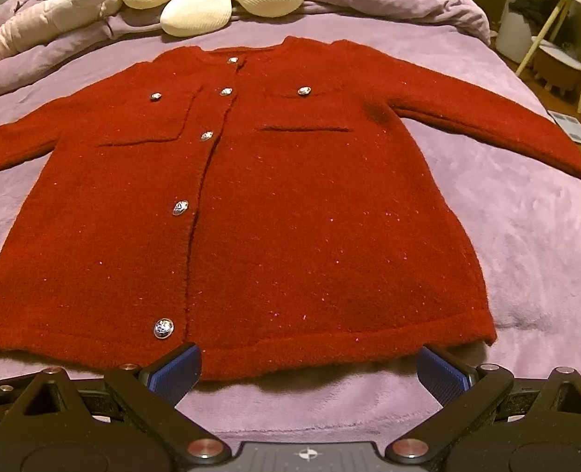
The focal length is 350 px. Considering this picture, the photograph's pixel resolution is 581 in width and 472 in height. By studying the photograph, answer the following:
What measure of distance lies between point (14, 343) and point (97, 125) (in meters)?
0.310

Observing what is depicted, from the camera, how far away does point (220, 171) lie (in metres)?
0.340

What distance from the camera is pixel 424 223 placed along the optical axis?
0.952 ft

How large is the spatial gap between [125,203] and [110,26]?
681 mm

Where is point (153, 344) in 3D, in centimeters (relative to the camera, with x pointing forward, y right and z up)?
(24.3, -10.6, -8.1)

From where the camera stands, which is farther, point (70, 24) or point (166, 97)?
point (70, 24)

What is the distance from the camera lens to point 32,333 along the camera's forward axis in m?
0.239

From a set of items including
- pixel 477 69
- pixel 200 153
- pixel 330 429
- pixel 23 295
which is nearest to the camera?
pixel 330 429

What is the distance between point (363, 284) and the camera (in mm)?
258

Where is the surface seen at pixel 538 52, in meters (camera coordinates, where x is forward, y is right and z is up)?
(1.474, 1.463, 1.158)

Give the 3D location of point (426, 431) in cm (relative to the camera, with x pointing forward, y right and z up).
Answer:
(5.7, 2.7, -3.8)

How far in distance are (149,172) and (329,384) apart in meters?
0.275

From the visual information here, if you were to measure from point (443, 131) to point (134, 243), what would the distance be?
0.376 meters

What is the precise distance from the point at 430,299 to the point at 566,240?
203 millimetres

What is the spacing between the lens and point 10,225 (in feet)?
1.099

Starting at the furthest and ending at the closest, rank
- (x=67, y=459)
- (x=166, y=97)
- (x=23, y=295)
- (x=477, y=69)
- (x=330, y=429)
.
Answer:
(x=477, y=69) → (x=166, y=97) → (x=23, y=295) → (x=330, y=429) → (x=67, y=459)

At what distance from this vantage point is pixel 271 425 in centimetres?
22.5

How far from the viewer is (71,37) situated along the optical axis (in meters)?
0.648

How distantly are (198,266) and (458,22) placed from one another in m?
0.848

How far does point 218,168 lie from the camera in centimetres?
34.3

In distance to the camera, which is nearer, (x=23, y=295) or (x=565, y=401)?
(x=565, y=401)

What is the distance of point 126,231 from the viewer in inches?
11.76

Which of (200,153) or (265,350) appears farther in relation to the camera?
(200,153)
